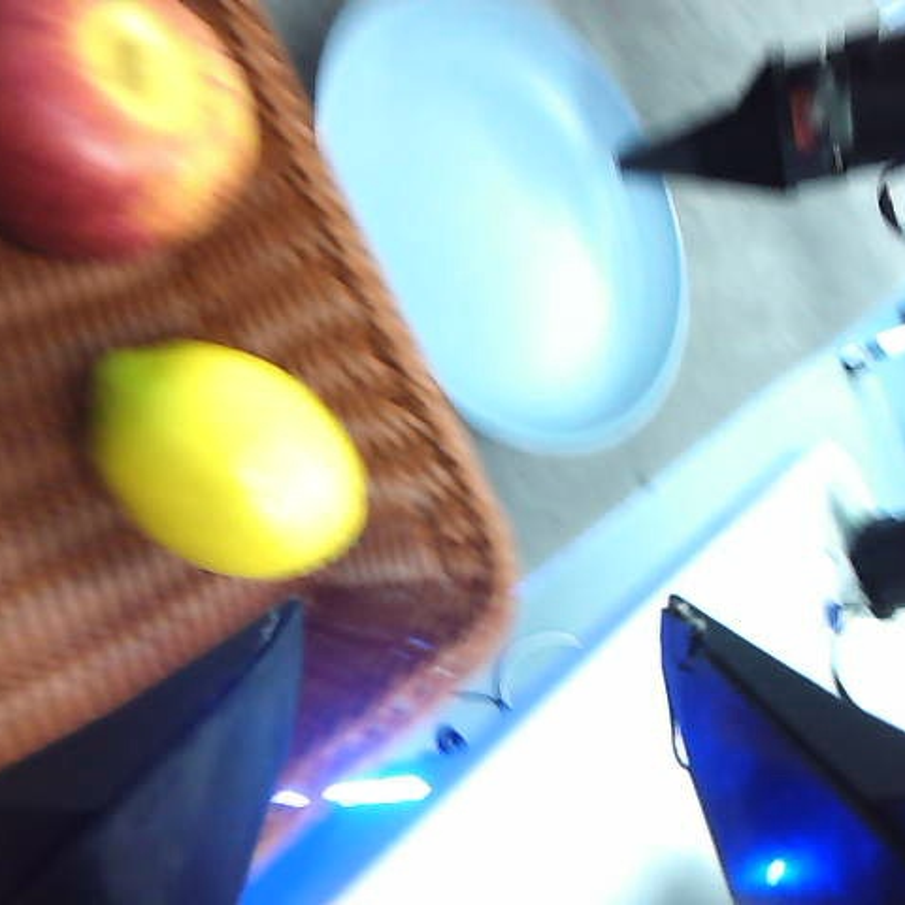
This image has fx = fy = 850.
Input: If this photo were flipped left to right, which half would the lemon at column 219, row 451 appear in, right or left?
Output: Right
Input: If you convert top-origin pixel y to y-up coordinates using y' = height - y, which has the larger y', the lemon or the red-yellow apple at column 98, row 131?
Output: The red-yellow apple
